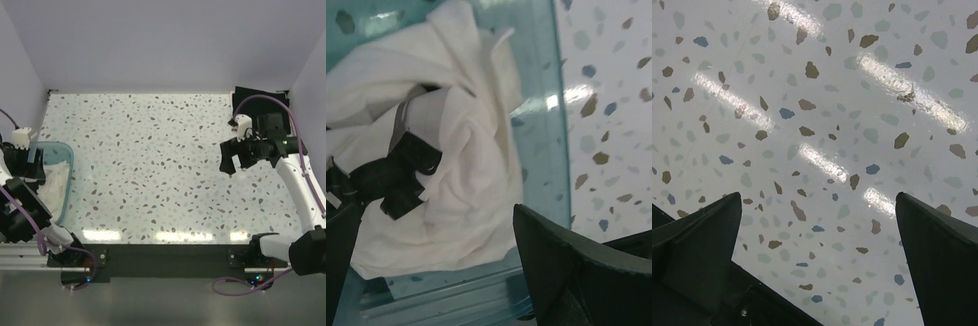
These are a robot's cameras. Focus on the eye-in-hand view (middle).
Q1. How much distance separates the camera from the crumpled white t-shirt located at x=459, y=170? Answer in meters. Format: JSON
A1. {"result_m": 0.22}

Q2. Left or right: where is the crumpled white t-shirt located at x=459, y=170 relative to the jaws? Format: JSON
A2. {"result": "right"}

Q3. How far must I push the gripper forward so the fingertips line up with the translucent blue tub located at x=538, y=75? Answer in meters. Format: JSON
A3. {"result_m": 0.16}

